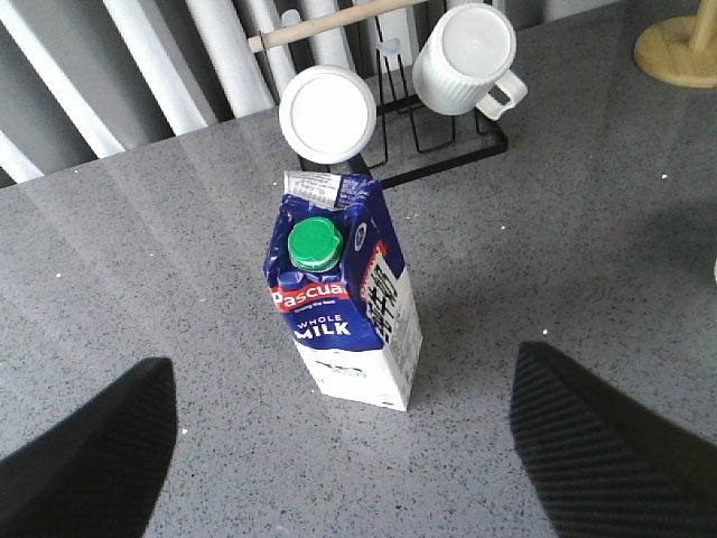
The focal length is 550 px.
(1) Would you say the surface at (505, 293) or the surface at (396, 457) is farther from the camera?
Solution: surface at (505, 293)
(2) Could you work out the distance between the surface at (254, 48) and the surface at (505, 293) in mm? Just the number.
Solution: 325
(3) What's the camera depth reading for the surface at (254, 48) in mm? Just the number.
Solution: 518
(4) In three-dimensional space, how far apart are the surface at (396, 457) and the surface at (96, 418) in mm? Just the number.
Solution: 378
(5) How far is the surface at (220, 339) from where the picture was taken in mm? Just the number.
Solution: 525
